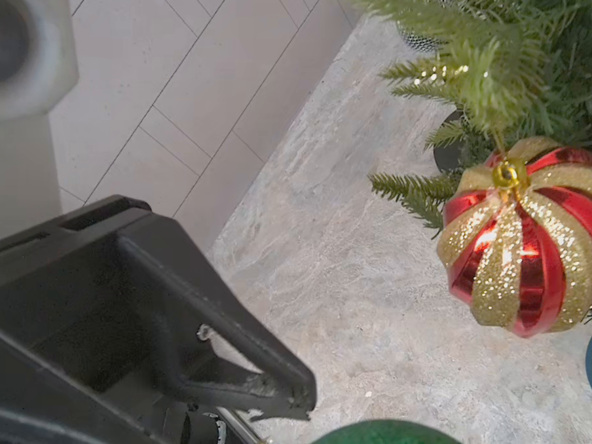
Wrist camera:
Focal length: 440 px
Between the spot at [6, 10] and the spot at [257, 231], the greater distance from the camera belongs to the spot at [257, 231].
From the spot at [487, 345] to the spot at [6, 10] it is 47.0 cm.
Looking through the camera, the spot at [80, 396] is about 11.2 cm away.
